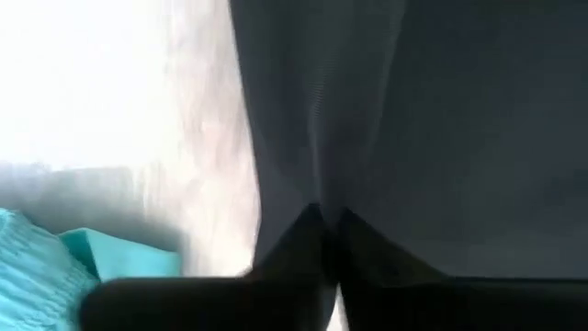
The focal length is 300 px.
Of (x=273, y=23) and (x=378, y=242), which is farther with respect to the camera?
(x=273, y=23)

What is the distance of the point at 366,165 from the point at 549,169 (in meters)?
0.086

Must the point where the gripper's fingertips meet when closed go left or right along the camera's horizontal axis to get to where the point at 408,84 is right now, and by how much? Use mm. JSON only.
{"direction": "right", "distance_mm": 39}

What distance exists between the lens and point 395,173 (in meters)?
0.145

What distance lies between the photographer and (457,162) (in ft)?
0.460

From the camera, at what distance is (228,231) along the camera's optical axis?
16.3 centimetres

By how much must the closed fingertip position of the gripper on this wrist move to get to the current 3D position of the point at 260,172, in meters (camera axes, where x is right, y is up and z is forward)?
(-0.028, 0.016, 0.041)

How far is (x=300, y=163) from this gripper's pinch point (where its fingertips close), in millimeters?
43

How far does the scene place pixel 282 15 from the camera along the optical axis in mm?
122

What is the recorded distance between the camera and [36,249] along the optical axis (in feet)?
0.428

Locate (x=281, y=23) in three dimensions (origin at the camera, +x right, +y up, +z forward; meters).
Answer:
(-0.006, 0.059, 0.123)

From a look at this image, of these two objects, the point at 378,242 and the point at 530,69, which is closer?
the point at 378,242

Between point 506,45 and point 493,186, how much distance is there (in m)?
0.064

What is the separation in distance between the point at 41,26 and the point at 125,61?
1.58 inches

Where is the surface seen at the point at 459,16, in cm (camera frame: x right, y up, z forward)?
(6.6, 6.0, 11.8)

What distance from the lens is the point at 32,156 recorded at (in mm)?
157

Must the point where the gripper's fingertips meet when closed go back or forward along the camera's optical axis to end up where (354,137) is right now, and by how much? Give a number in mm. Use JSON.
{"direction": "forward", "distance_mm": 32}

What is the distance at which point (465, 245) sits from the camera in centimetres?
15.7

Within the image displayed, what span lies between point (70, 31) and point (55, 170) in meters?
0.073

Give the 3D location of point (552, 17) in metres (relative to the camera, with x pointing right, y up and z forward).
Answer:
(0.101, 0.059, 0.116)

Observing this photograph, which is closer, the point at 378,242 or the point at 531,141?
the point at 378,242

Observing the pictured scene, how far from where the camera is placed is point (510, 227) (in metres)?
0.151

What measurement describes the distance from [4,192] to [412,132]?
221 millimetres

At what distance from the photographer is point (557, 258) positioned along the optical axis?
15.5cm

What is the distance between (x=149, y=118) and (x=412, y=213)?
0.139 meters
